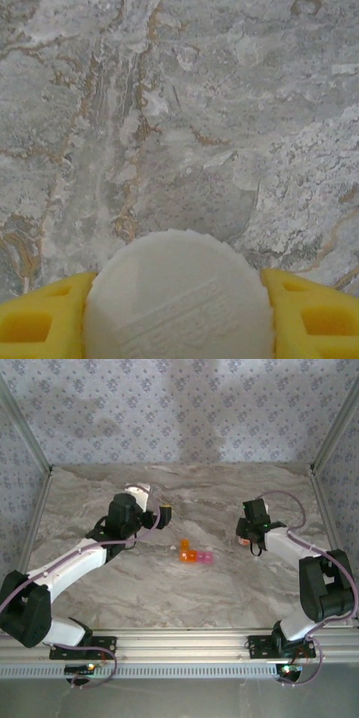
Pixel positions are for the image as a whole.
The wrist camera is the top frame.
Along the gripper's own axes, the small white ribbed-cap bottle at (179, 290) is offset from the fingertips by 0.0 centimeters to the right, 1.5 centimeters up and 1.4 centimeters back.
